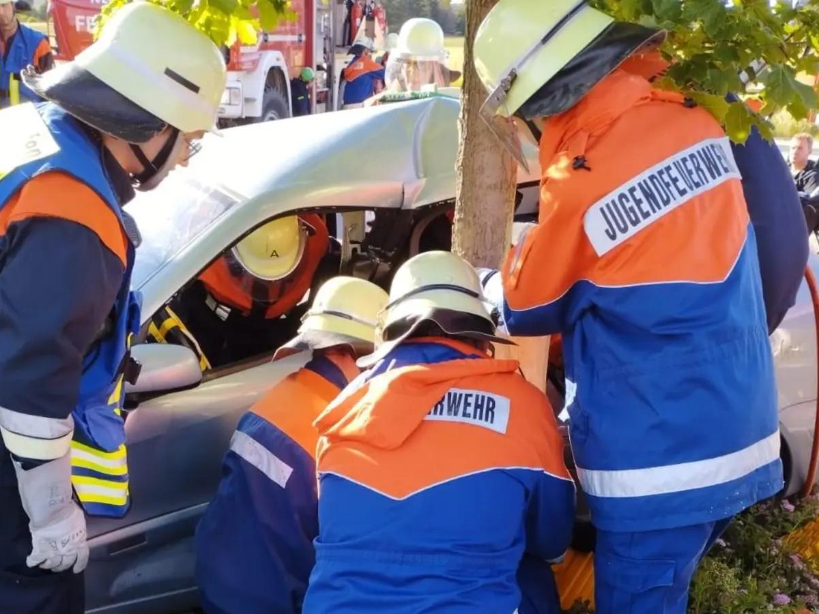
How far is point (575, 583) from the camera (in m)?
2.881
